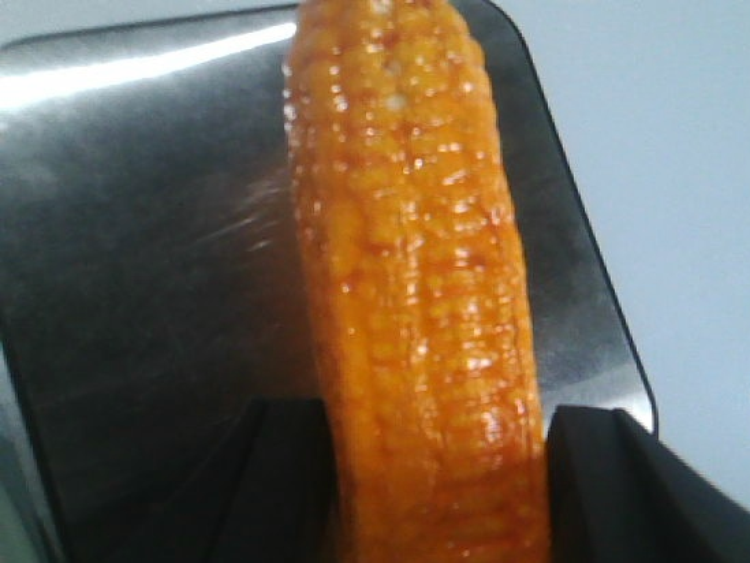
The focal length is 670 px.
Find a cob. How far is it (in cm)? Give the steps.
Pixel: (417, 343)
Edges: (316, 342), (529, 316)
Size in the image = √((529 − 316)² + (342 − 316)²) = 215 px
Physical size ≈ 3.3 cm
Distance from the camera = focal length × physical size ÷ size in the image = 670 × 3.3 ÷ 215 = 10.3 cm
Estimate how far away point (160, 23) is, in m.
0.152
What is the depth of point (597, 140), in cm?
23.7
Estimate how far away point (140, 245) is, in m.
0.141
